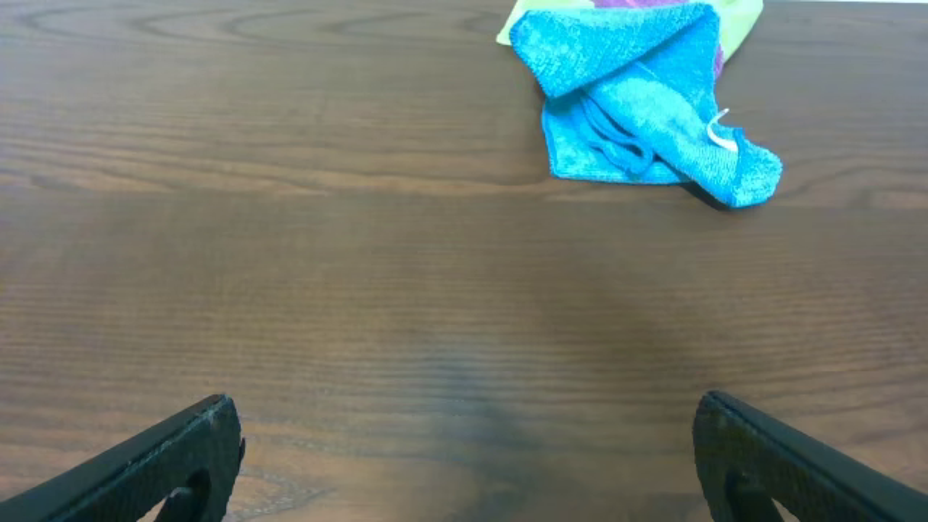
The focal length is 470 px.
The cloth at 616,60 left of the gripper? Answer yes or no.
No

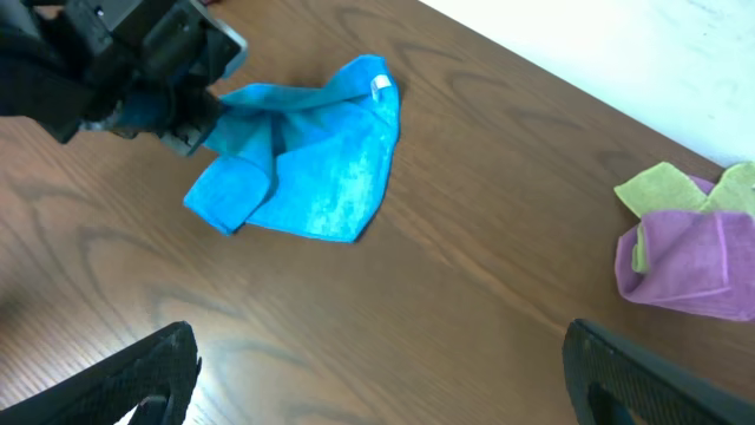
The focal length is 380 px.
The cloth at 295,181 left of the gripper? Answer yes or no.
Yes

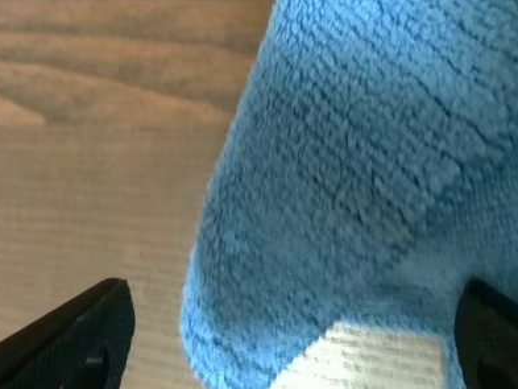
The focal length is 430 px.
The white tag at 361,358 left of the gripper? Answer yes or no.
No

